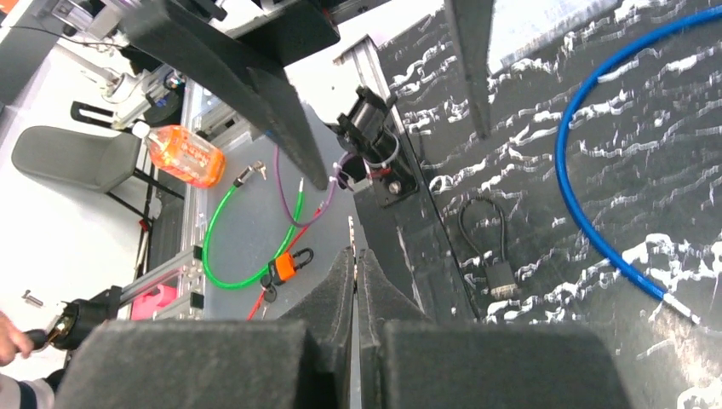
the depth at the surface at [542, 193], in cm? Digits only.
47.2

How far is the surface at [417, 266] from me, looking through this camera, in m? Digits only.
0.524

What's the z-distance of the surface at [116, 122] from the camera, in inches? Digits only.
50.8

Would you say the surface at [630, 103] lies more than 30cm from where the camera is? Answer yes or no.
Yes

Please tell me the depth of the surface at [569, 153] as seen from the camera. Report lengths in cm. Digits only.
47.4

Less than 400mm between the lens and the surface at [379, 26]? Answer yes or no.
No

